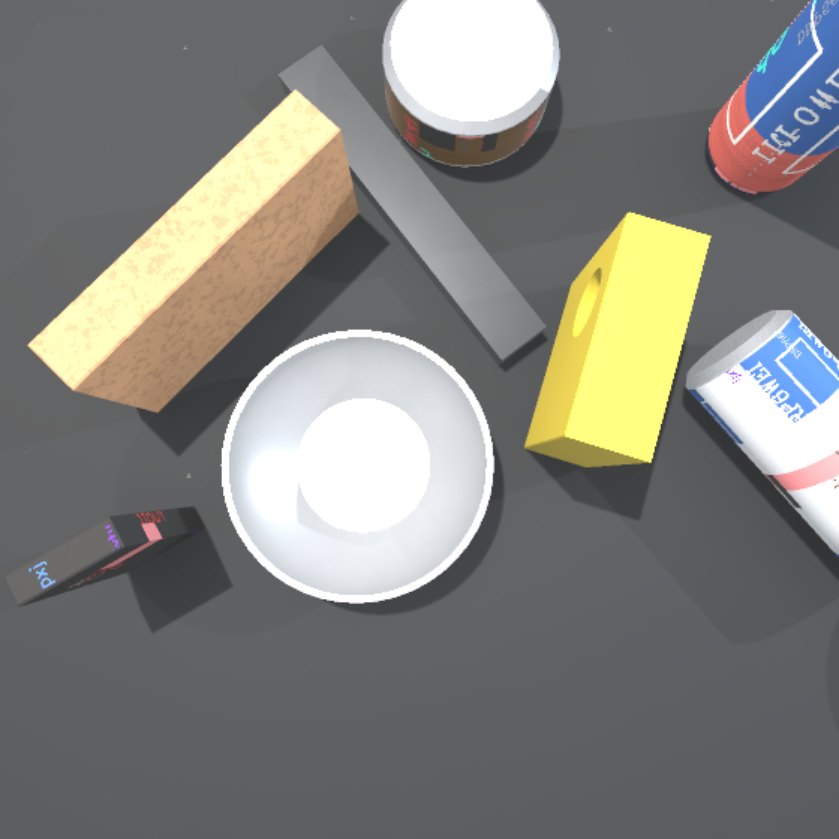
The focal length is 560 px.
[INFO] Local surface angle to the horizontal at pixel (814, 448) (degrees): 38
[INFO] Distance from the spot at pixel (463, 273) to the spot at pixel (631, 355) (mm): 102
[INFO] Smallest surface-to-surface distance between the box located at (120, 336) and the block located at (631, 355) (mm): 116
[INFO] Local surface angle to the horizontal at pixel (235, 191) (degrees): 0
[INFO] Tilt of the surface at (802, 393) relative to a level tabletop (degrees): 15
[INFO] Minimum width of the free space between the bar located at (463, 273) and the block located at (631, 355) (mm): 8
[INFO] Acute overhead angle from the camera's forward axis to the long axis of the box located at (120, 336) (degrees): 41
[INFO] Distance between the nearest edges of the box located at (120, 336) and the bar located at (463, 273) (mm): 8
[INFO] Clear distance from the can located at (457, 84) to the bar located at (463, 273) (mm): 6
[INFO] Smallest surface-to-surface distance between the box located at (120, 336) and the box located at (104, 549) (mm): 50
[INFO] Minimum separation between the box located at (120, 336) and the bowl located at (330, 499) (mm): 34
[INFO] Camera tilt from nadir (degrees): 6
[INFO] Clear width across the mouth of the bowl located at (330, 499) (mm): 112
